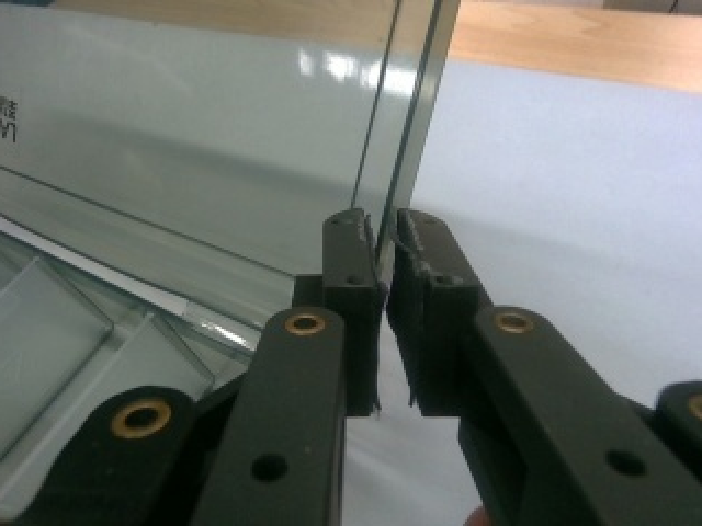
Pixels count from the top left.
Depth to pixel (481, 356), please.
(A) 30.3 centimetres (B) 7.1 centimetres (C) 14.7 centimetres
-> B
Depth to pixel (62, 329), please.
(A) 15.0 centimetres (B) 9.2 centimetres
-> A
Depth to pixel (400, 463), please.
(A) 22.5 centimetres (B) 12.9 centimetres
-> B
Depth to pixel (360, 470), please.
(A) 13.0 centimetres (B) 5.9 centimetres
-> A
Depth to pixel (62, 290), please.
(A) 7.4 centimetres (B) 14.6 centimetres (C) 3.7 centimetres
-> B
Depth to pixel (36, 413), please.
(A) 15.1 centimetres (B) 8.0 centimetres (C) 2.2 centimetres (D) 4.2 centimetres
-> A
